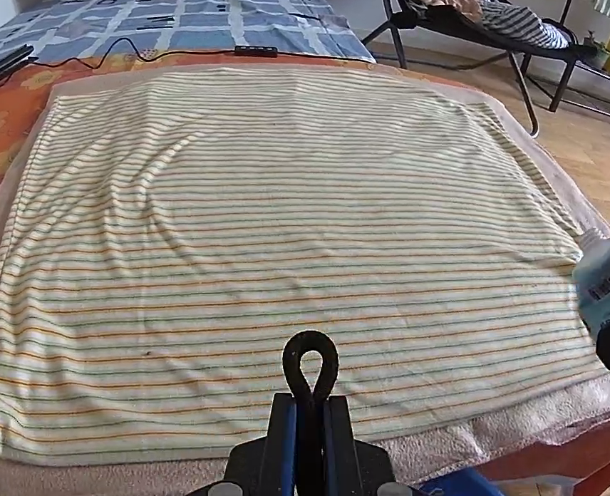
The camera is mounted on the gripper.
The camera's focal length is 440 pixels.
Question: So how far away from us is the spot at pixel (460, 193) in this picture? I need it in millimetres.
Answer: Around 417 millimetres.

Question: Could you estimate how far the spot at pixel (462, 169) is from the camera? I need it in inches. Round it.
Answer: I'd say 18 inches.

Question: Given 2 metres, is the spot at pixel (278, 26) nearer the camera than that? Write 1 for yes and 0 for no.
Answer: 1

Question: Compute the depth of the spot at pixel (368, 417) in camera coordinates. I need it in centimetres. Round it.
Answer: I'd estimate 24 centimetres.

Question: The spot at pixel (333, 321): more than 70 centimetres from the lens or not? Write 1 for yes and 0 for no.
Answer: 0

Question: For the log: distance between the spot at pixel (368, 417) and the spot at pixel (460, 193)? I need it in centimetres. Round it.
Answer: roughly 26 centimetres

